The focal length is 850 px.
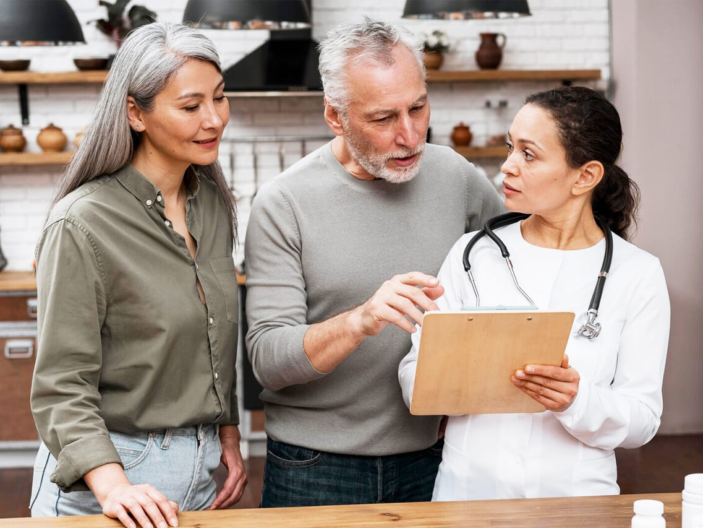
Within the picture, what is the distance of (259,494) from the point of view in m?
4.29

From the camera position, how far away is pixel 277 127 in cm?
546

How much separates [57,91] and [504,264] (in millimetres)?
4283

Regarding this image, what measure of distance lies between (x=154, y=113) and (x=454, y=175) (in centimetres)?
74

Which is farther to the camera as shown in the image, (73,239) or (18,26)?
(18,26)

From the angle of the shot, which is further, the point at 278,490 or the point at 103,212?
the point at 278,490

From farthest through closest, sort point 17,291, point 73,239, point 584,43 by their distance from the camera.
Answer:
point 584,43 > point 17,291 > point 73,239

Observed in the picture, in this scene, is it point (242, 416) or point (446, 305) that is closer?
point (446, 305)

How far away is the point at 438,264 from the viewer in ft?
6.35

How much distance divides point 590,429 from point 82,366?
0.93 m

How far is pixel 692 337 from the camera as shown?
5123 millimetres

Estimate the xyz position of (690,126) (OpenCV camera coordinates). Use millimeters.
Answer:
(2019, -816, 5064)

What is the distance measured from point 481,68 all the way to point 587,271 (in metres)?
3.91

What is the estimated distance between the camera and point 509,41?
5.56 meters

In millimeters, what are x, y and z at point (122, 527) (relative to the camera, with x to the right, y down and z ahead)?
(-383, 439, 1424)

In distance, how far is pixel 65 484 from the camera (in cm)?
151

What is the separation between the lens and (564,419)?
1.56m

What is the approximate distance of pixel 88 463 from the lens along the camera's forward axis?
1.47 metres

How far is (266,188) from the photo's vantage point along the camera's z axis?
1926 mm

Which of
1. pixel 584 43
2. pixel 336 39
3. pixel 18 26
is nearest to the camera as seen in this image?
pixel 336 39

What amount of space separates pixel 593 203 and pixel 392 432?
681 mm

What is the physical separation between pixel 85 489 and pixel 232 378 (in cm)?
42

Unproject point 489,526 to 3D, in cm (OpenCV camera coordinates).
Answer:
(23, 44, 142)
